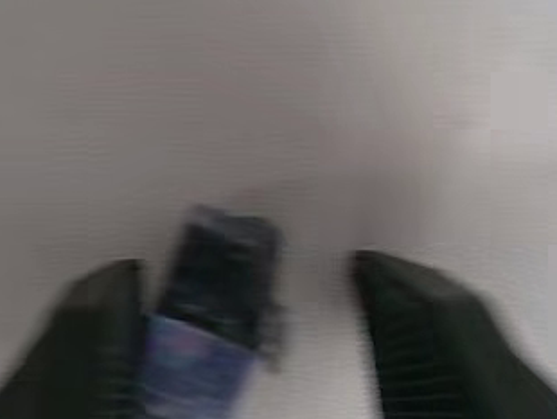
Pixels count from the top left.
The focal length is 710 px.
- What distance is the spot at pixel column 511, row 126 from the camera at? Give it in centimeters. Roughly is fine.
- About 11 cm.
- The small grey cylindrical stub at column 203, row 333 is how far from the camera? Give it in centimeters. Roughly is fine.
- About 9 cm.
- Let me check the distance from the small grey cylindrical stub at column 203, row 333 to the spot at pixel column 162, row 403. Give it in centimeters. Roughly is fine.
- About 1 cm.
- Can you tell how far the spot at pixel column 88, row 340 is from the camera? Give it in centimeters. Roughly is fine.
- About 7 cm.
